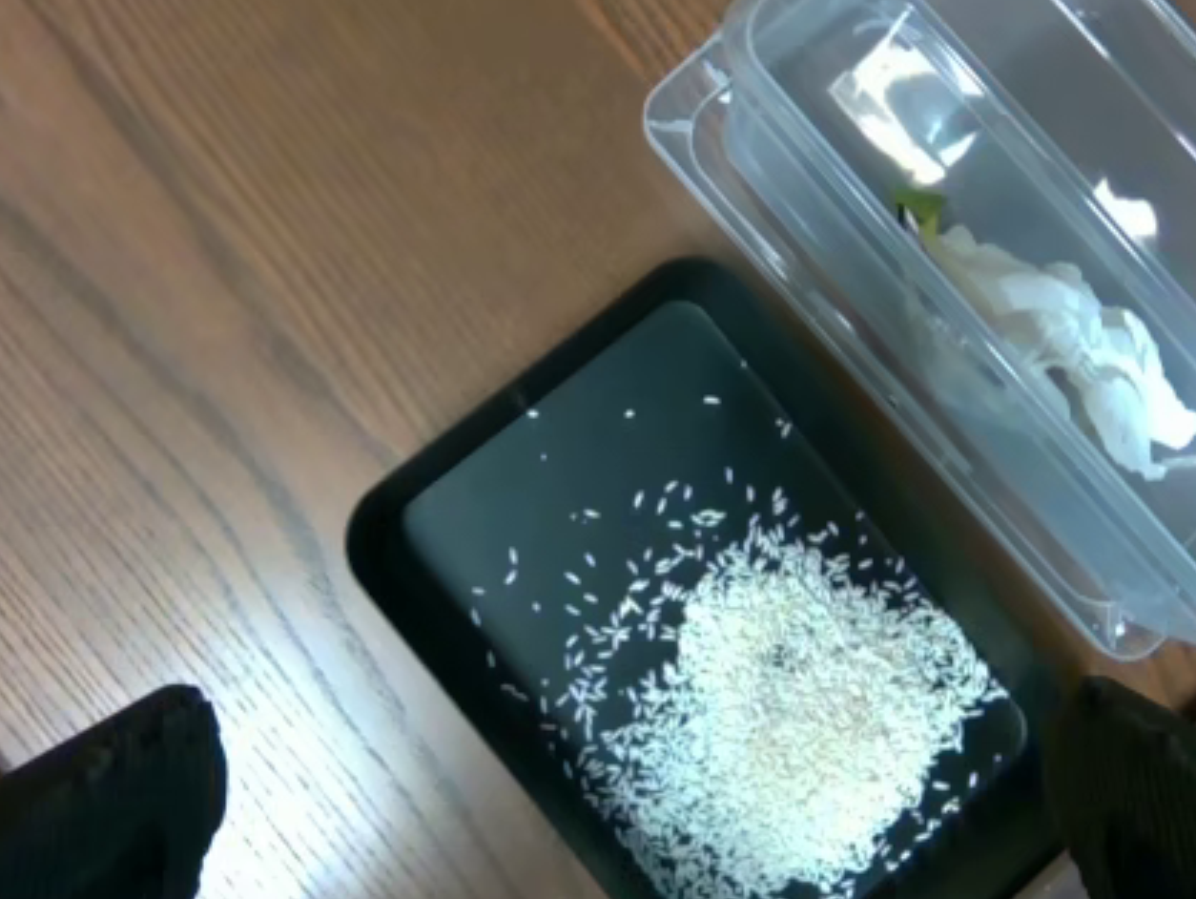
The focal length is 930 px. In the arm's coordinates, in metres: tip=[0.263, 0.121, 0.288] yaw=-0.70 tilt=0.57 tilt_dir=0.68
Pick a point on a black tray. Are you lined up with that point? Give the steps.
Black tray: at (682, 396)
Going straight down, the gripper lands at: (538, 558)
Error right in the picture ~ 0.061 m
Error up in the picture ~ 0.069 m
Picture right, in the arm's axes = (cos(yaw), sin(yaw)) = (cos(-0.70), sin(-0.70)) = (0.765, -0.644)
Picture up, in the arm's axes = (-sin(yaw), cos(yaw)) = (0.644, 0.765)
Move = error right * picture right + error up * picture up = 0.061 * (0.765, -0.644) + 0.069 * (0.644, 0.765) = (0.091, 0.014) m
Goal = tip + move = (0.263, 0.121) + (0.091, 0.014) = (0.354, 0.135) m
Length of the move = sqrt(0.091**2 + 0.014**2) = 0.092 m
Lined up (within 0.02 m)? 0.092 >= 0.02, so no
